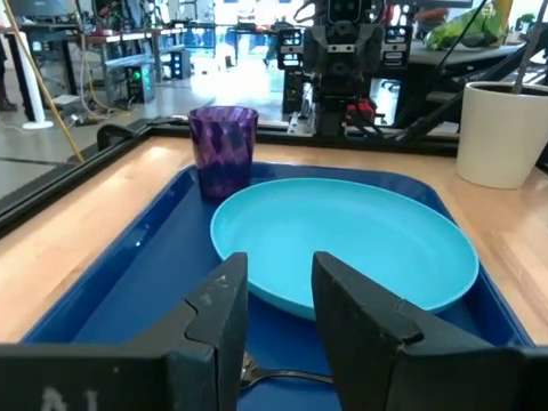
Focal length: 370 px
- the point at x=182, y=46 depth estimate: 194.0 in.
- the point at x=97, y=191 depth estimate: 19.6 in.
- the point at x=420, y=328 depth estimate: 2.5 in.
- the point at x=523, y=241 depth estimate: 17.1 in.
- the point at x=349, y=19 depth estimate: 20.9 in.
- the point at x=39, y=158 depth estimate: 113.5 in.
